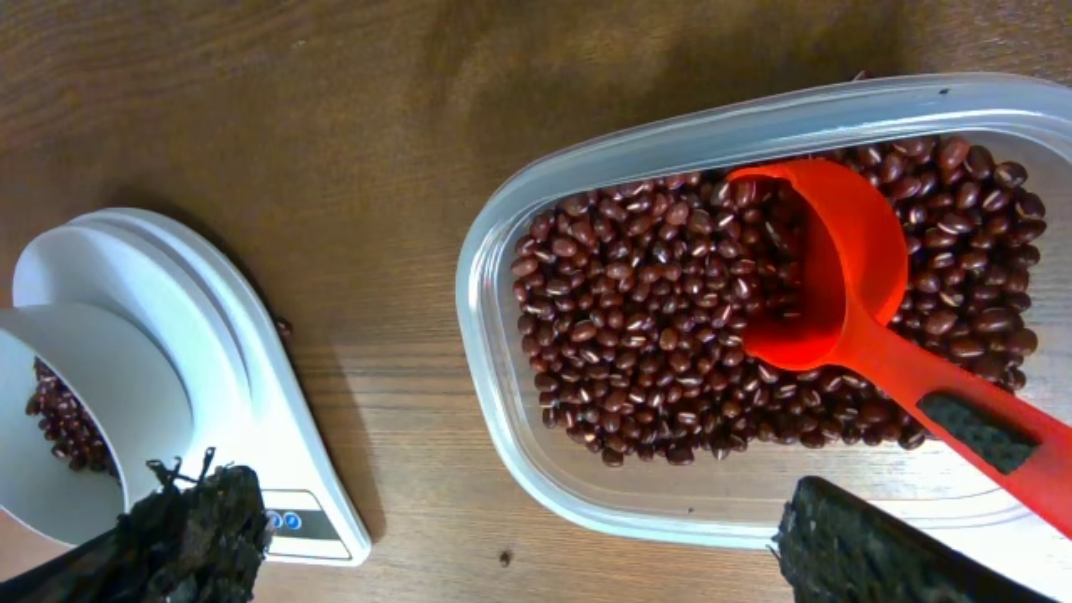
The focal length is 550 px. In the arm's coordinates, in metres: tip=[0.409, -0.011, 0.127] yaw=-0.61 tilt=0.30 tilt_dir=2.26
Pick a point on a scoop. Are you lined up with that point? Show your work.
Scoop: pixel (999, 432)
Spot straight below the gripper: (609, 326)
Error right in the picture ≈ 0.078 m
Error up in the picture ≈ 0.011 m (measured parallel to the ground, though from here the point appears below the landing spot)
Picture right, in the arm's axes = (cos(yaw), sin(yaw)) = (cos(-0.61), sin(-0.61)) = (0.820, -0.573)
Picture up, in the arm's axes = (-sin(yaw), cos(yaw)) = (0.573, 0.820)
Move = error right * picture right + error up * picture up = 0.078 * (0.820, -0.573) + 0.011 * (0.573, 0.820) = (0.070, -0.036) m
Target = tip + move = (0.409, -0.011) + (0.070, -0.036) = (0.479, -0.047) m
Distance to move = sqrt(0.070^2 + (-0.036)^2) = 0.079 m
Lined up (within 0.02 m)? 0.079 >= 0.02, so no
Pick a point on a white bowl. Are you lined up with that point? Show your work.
White bowl: pixel (118, 374)
Spot straight below the gripper: (609, 326)
Error right in the picture ≈ -0.201 m
Error up in the picture ≈ -0.042 m
Picture right, in the arm's axes = (cos(yaw), sin(yaw)) = (cos(-0.61), sin(-0.61)) = (0.820, -0.573)
Picture up, in the arm's axes = (-sin(yaw), cos(yaw)) = (0.573, 0.820)
Move = error right * picture right + error up * picture up = -0.201 * (0.820, -0.573) + (-0.042) * (0.573, 0.820) = (-0.189, 0.081) m
Target = tip + move = (0.409, -0.011) + (-0.189, 0.081) = (0.220, 0.070) m
Distance to move = sqrt((-0.189)^2 + 0.081^2) = 0.206 m
Lined up (within 0.02 m)? 0.206 >= 0.02, so no
